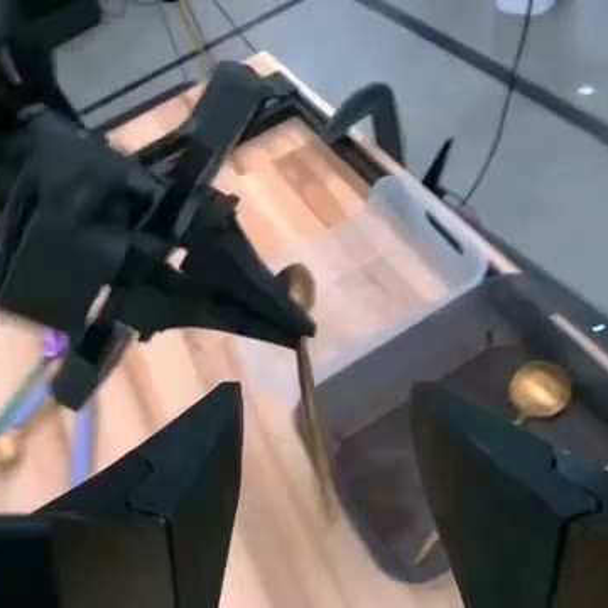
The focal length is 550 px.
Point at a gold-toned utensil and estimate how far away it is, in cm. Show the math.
Position in the image: (541, 387)
Edges: (509, 396), (570, 382)
Size in pixels = sqrt((570 - 509)^2 + (396 - 382)^2) = 63 px
Physical size: about 4.4 cm
Depth = focal length * physical size / size in pixels = 550 * 4.4 / 63 = 38.4 cm
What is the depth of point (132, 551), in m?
0.046
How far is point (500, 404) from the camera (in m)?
0.422
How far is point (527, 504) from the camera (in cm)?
6.6
